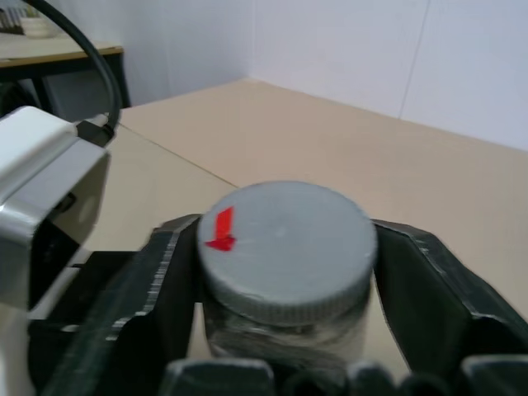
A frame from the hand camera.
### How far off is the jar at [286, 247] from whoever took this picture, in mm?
81 mm

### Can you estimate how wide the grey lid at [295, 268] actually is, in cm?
4.3 cm

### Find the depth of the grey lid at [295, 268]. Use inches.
3.0 in

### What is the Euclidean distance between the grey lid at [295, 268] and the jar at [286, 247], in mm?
7 mm

